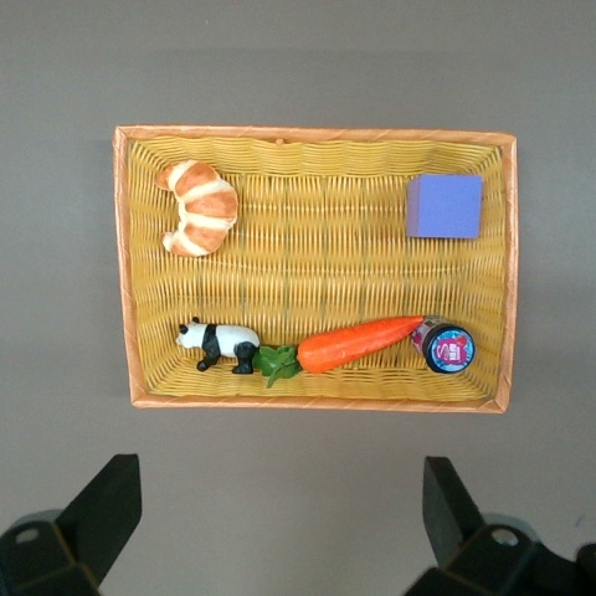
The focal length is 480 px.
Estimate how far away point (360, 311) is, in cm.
54.6
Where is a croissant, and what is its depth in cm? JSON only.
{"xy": [206, 199], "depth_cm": 48.2}
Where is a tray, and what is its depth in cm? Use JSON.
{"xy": [317, 257], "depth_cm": 53.9}
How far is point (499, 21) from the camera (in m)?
0.51
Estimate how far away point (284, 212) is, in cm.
53.3
